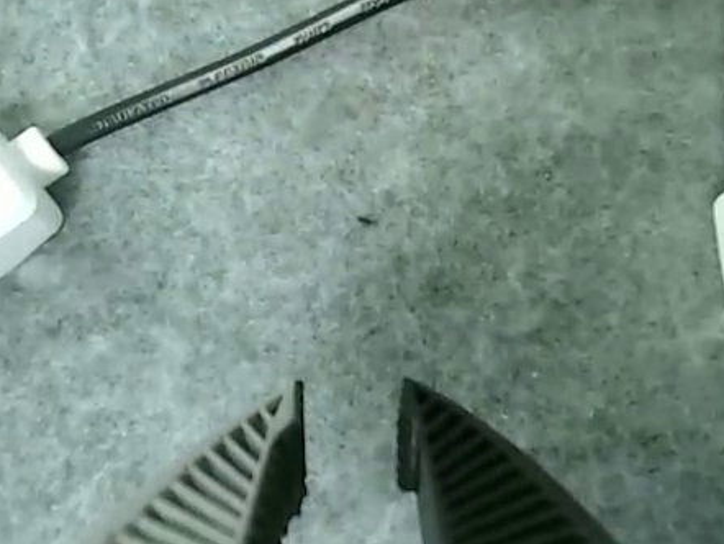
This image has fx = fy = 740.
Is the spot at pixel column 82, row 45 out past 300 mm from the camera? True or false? False.
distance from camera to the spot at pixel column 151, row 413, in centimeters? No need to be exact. 16 cm.
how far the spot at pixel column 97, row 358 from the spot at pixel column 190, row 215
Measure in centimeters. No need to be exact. I'd say 4 cm.
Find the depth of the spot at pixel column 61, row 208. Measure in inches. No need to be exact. Depth: 7 in.
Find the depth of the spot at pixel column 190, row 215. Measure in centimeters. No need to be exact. Roughly 16 cm.
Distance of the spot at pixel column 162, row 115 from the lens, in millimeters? Around 168 mm.
